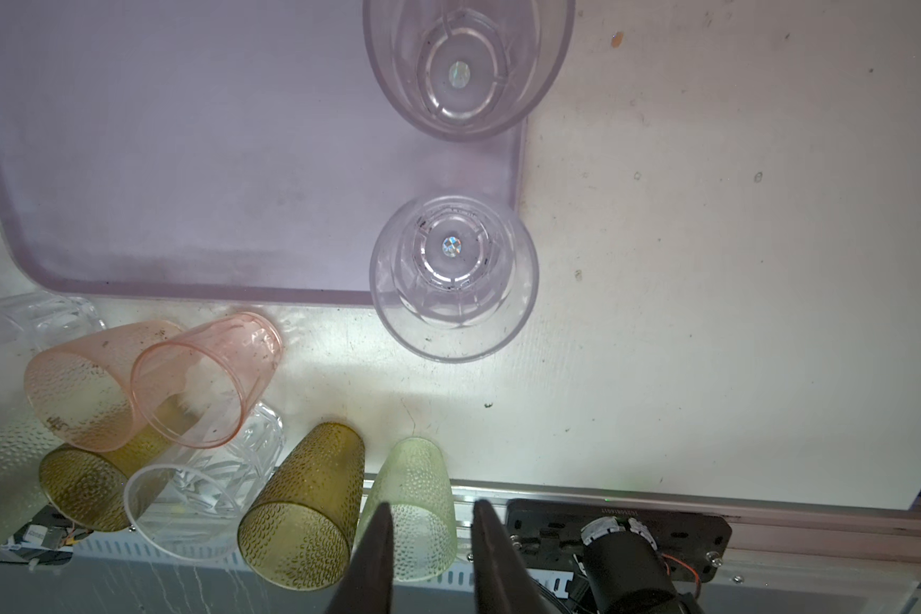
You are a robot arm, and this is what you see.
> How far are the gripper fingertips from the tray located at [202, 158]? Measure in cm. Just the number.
27
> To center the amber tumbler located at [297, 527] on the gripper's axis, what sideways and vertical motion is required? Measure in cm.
10 left and 18 down
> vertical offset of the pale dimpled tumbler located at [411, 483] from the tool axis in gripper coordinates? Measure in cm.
13 down
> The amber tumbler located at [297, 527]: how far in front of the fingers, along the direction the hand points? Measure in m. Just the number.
0.12
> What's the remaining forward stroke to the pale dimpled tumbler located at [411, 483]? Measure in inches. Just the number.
5
